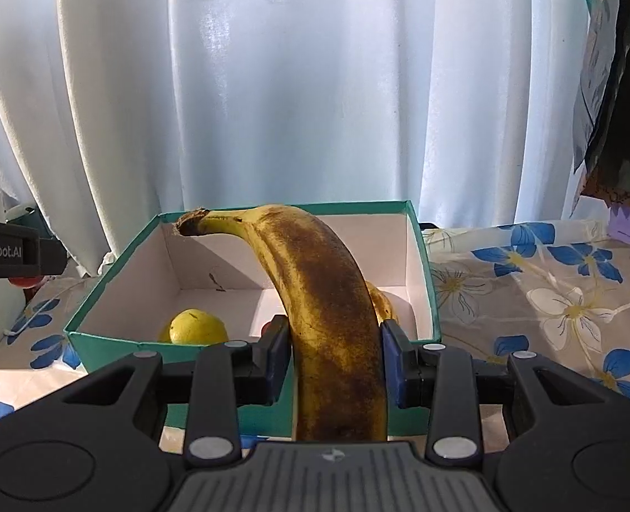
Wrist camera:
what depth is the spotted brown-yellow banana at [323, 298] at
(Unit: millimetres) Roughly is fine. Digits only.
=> 131
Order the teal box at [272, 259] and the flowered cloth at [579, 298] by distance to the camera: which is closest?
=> teal box
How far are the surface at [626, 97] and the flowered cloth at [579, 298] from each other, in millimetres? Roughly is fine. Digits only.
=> 237
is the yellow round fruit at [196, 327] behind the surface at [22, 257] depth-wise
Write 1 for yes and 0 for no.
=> 1
